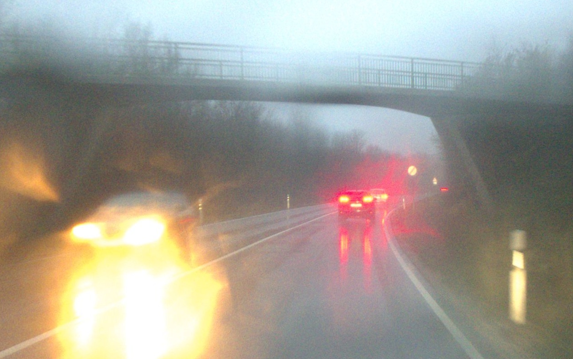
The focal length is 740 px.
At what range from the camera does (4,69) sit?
84.8 feet

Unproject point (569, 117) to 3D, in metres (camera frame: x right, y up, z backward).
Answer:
(14.67, 3.05, -37.24)

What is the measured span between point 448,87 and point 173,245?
1828 cm

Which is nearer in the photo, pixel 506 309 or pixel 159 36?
pixel 506 309

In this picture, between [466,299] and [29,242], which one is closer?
[466,299]

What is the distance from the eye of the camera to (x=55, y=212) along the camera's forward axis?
90.0 feet

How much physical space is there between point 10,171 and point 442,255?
862 inches

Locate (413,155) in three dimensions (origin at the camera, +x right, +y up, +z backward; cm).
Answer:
(817, 144, -4697)

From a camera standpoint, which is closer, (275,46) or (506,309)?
(506,309)

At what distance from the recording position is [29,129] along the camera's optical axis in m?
41.0

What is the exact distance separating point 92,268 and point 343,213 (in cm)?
1912

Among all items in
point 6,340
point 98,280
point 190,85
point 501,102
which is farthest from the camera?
point 501,102

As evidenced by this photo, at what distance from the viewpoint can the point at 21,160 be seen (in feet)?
107

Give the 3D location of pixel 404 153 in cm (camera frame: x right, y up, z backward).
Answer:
(756, 160, -4709)

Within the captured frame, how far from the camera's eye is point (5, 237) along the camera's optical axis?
21.7 m

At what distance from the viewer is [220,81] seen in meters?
28.3

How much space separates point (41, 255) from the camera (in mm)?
18107

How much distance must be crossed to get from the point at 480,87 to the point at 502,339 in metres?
25.6

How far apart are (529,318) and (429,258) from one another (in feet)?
28.3

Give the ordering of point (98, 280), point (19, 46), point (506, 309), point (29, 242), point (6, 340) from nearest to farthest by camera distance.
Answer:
1. point (6, 340)
2. point (506, 309)
3. point (98, 280)
4. point (29, 242)
5. point (19, 46)

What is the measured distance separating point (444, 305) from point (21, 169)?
1049 inches

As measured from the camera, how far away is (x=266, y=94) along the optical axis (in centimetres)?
2934

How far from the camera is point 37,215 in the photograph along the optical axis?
27199mm
